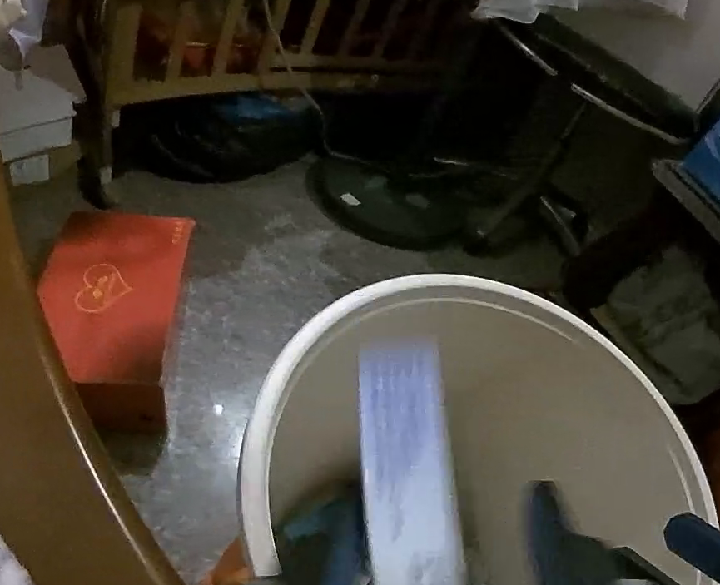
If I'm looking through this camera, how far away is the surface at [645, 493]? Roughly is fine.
Its depth is about 27 centimetres.
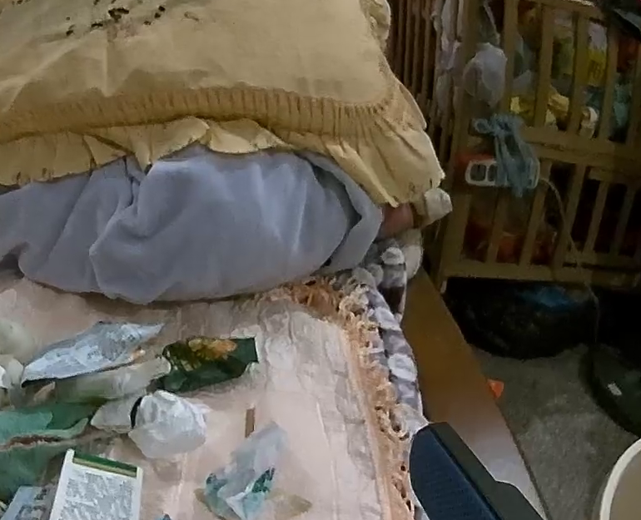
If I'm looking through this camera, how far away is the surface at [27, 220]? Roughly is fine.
Its depth is about 46 centimetres.
